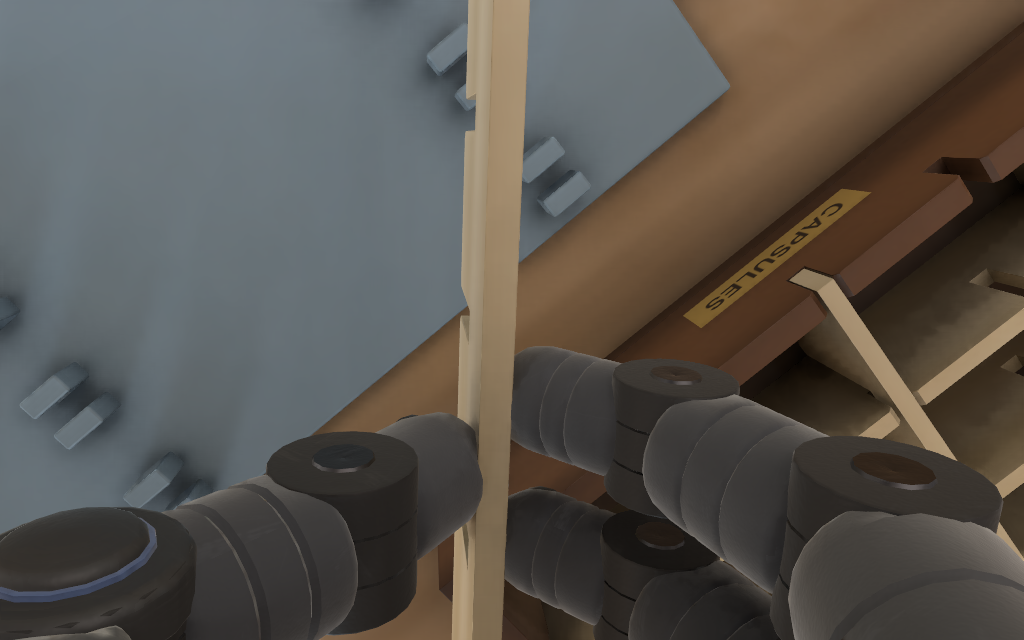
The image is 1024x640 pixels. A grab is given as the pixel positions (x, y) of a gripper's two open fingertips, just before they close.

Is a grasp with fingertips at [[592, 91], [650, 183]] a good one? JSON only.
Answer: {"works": false, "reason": "misses"}

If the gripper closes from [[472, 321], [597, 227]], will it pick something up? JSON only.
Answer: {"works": false, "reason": "misses"}

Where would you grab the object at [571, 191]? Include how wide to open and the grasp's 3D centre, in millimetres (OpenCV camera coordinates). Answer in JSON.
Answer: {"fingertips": [[531, 157], [586, 223]], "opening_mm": 30, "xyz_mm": [16, -44, 256]}

